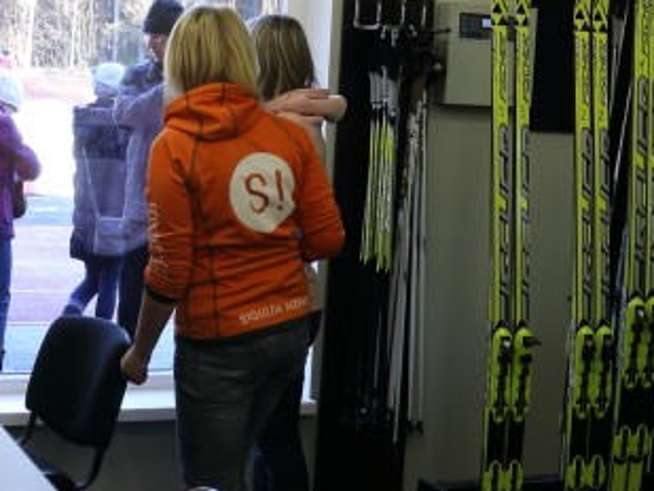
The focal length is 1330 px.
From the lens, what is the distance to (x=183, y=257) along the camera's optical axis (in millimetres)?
3005

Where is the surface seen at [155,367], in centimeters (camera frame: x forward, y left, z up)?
(429, 56, -40)

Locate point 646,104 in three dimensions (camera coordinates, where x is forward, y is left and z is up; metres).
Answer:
(3.42, -0.79, 0.35)

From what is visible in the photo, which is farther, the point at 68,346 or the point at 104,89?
the point at 104,89

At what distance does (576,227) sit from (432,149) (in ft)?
3.62

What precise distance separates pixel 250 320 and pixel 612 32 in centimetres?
130

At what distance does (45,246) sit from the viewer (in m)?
4.09

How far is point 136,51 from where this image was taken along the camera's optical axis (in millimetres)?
4122

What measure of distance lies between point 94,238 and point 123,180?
203mm

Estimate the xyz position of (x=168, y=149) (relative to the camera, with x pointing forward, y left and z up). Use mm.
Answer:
(2967, 357, 217)

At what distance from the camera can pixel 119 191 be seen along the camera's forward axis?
4141mm

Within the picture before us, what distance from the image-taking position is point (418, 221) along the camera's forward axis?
4.30 m

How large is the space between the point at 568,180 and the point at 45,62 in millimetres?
1861

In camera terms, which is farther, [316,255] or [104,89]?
[104,89]

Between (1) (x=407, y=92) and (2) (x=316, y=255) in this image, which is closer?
(2) (x=316, y=255)

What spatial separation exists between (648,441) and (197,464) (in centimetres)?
113

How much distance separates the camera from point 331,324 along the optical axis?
428cm

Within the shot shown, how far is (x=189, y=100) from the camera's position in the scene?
298 centimetres

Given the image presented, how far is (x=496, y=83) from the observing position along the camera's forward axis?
3190 millimetres

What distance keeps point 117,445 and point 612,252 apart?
160 cm

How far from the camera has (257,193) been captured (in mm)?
3037
